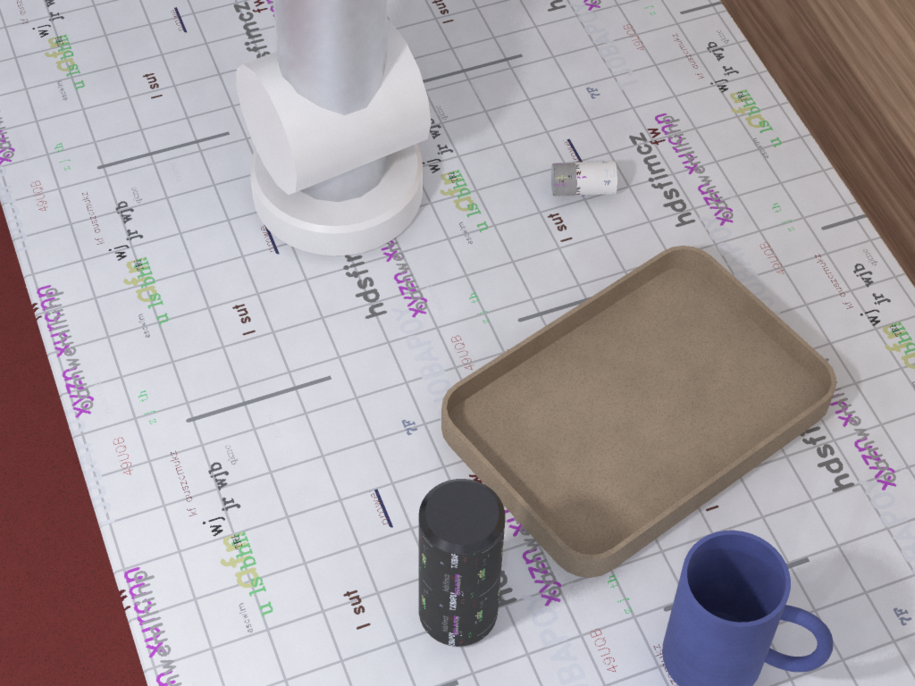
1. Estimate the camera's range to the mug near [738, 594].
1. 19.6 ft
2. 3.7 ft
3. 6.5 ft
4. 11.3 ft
2
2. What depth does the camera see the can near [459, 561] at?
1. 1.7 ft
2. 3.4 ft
2
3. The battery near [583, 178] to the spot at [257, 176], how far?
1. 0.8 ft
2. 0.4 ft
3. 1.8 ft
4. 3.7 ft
1
